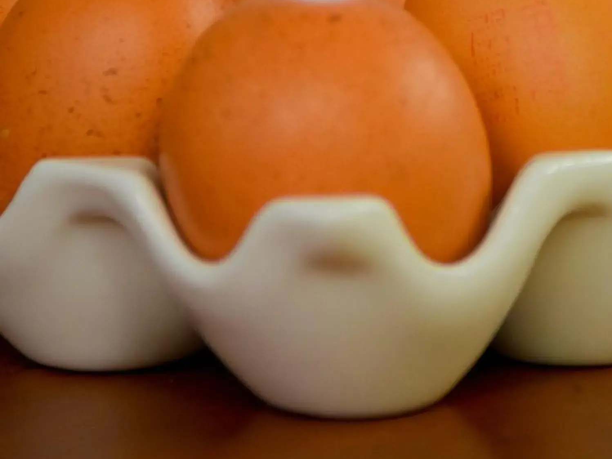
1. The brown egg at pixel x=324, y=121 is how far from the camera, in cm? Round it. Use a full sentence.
The camera is separated from the brown egg at pixel x=324, y=121 by 30 centimetres.
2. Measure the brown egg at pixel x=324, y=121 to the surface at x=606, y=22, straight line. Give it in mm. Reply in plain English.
Straight-line distance, the brown egg at pixel x=324, y=121 to the surface at x=606, y=22: 49 millimetres.
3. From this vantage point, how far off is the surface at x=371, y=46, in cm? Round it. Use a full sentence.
From the viewpoint of this photo, the surface at x=371, y=46 is 31 centimetres away.
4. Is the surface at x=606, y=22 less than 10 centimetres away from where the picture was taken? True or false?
false
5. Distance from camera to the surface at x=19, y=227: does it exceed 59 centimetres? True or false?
false
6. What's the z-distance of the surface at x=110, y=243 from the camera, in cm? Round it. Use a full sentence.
Relative to the camera, the surface at x=110, y=243 sits at a depth of 32 centimetres.
